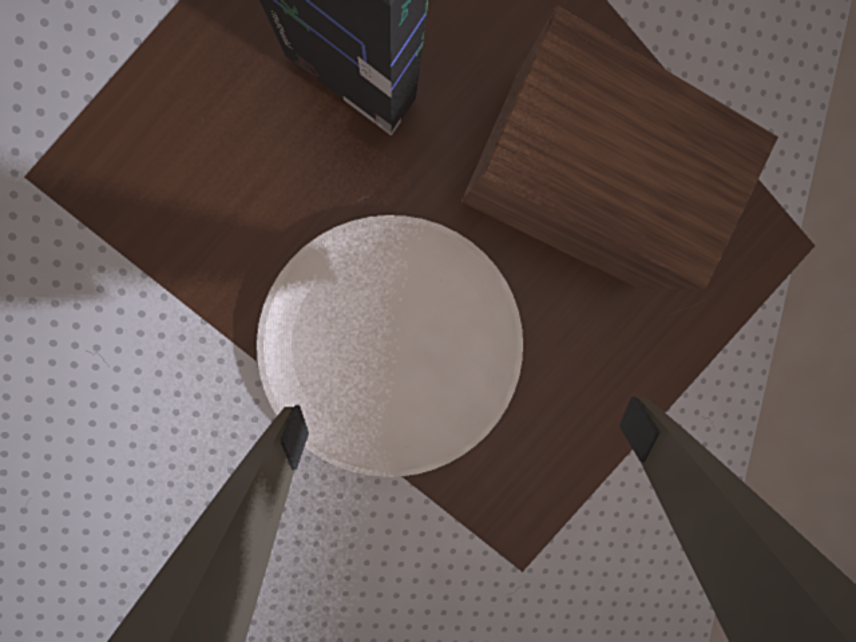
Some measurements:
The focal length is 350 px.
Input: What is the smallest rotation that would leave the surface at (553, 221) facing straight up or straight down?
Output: about 90°
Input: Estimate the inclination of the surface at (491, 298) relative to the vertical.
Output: about 64°
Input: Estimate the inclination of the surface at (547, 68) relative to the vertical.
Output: about 90°
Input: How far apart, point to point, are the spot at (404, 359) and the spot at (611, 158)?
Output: about 134 mm
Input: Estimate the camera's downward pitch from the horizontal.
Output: about 82°
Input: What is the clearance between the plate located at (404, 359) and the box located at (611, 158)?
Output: about 18 mm
